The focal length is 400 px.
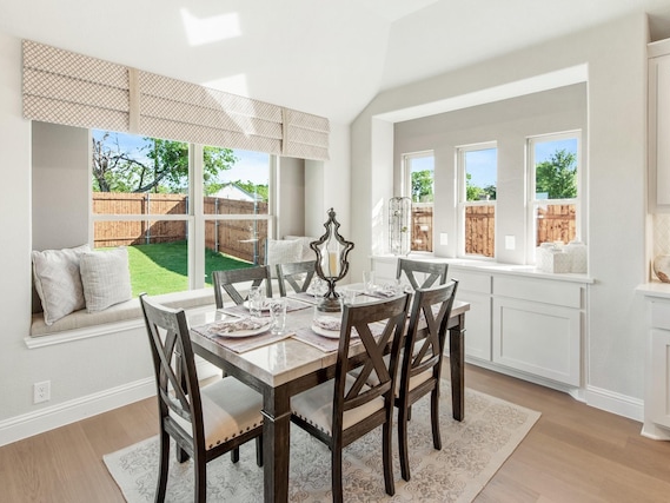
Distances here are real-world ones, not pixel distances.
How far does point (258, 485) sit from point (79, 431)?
132cm

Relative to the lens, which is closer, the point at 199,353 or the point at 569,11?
the point at 199,353

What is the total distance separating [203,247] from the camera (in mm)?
3666

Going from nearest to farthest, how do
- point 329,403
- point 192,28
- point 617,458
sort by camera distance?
point 329,403
point 617,458
point 192,28

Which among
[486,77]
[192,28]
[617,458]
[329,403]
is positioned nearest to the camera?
[329,403]

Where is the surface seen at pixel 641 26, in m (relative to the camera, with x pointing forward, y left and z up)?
(2.62, -1.98, 1.46)

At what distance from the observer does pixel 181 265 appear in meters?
3.58

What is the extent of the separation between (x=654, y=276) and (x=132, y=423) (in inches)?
145

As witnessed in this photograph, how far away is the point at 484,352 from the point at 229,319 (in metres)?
2.40

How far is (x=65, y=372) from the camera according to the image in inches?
101

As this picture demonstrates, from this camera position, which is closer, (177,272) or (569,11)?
(569,11)

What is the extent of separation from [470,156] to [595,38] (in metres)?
1.44

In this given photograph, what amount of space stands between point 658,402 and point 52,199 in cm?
421

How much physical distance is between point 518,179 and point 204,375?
327 cm

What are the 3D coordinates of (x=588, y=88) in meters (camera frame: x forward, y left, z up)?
(2.87, -1.80, 1.16)

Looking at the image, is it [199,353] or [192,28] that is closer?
[199,353]

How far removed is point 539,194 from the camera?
364 centimetres

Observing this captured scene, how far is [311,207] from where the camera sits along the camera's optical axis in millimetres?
4471

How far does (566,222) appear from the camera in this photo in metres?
3.50

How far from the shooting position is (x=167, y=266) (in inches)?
137

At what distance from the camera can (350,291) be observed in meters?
2.78

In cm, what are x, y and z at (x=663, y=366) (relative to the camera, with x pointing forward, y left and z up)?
(243, -196, -69)

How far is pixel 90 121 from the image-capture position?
2.59 meters
